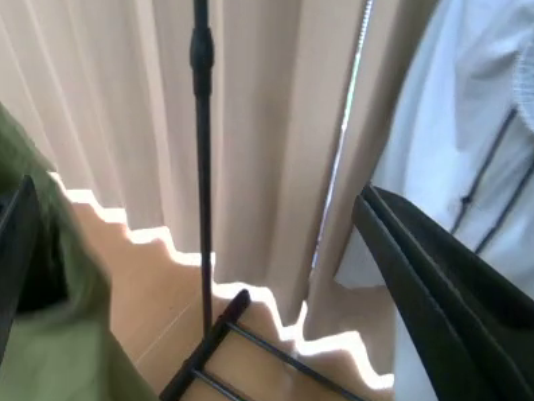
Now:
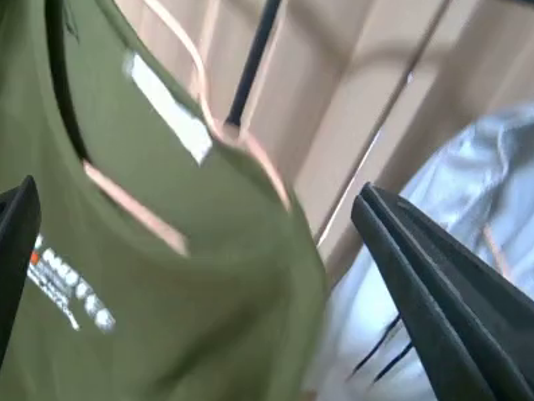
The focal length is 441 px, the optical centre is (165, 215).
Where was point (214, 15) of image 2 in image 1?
out of view
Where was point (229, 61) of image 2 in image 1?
out of view
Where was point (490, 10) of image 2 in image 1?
out of view
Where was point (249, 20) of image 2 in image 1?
out of view
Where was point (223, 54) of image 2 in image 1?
out of view
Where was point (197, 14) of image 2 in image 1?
out of view
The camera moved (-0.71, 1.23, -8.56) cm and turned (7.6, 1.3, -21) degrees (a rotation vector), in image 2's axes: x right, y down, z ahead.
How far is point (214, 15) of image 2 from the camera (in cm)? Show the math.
Same point in image 1: out of view, so can't triangulate
Estimated depth ≈ 77.1 cm
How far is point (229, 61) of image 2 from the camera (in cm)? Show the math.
Same point in image 1: out of view, so can't triangulate
Estimated depth ≈ 82.3 cm
